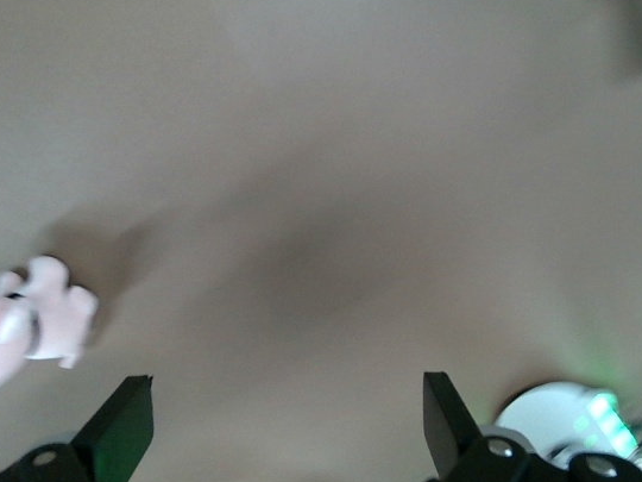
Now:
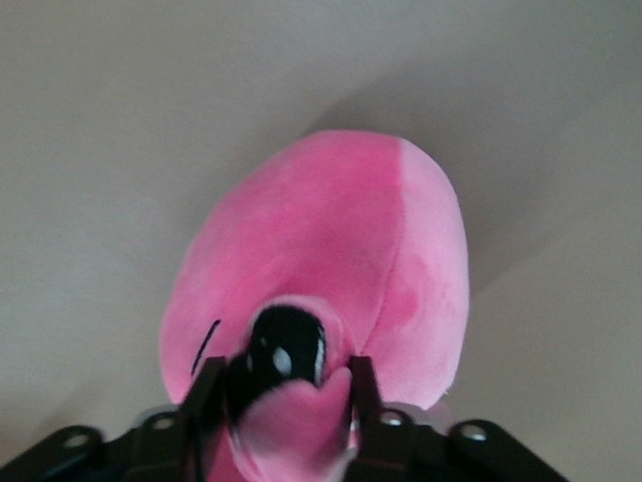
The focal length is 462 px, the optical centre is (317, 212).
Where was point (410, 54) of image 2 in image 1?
[430, 29]
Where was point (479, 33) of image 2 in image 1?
[468, 27]
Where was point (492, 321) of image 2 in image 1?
[439, 197]
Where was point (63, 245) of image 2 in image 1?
[186, 102]
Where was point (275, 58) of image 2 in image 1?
[356, 14]
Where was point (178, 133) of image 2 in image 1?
[286, 45]
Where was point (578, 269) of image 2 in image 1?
[491, 172]
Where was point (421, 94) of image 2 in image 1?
[431, 53]
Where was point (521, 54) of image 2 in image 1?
[486, 43]
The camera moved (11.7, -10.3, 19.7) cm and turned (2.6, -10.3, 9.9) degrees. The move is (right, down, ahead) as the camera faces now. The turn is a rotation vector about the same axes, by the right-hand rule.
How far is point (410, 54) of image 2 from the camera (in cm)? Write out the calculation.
Same point in image 1: (430, 29)
Lens distortion: small
Without the rotation = (430, 29) rotated by (-2.6, 10.3, -9.9) degrees = (486, 19)
Shift in x = 486 - 410 = 76 px
Pixels from centre = 486 - 317 = 169 px
Depth = (focal length * move right - pixels from centre * move ahead) / shift = (462 * 11.7 - 169 * 19.7) / 76 = (5405.4 - 3329.3) / 76 = 2076.1 / 76 = 27.3 cm
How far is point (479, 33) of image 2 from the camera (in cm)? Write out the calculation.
Same point in image 1: (468, 27)
Lens distortion: small
Without the rotation = (468, 27) rotated by (-2.6, 10.3, -9.9) degrees = (527, 7)
Shift in x = 527 - 479 = 48 px
Pixels from centre = 527 - 317 = 210 px
Depth = (focal length * move right - pixels from centre * move ahead) / shift = (462 * 11.7 - 210 * 19.7) / 48 = (5405.4 - 4137) / 48 = 1268.4 / 48 = 26.4 cm
